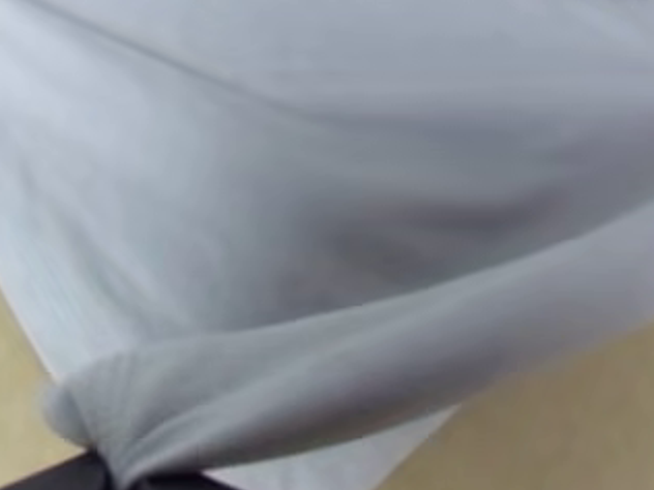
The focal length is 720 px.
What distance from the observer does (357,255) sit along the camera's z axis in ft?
0.919

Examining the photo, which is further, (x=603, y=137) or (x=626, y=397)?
(x=603, y=137)

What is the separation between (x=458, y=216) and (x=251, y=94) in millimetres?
103

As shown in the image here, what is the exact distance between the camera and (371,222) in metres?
0.289

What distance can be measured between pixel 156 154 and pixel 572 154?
206 millimetres

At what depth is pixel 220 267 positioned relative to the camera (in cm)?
26.0

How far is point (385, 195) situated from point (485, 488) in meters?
0.124

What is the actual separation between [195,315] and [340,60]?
0.152m

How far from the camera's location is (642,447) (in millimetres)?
280

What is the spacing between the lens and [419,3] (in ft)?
1.227

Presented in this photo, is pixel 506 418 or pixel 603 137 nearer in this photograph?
pixel 506 418

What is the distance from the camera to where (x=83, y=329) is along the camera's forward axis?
23.5 centimetres

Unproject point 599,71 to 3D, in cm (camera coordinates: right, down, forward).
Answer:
(16.5, -10.0, 39.1)

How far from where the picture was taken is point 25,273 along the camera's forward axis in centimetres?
23.9

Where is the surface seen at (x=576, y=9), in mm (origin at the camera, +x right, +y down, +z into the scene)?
(165, -145, 417)

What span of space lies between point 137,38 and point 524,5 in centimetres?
23.1

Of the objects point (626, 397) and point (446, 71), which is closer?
point (626, 397)

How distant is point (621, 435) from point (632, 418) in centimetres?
1.0

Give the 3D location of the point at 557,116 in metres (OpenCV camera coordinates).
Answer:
(0.124, -0.066, 0.358)

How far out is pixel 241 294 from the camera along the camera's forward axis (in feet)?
0.843

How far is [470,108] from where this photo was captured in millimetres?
341
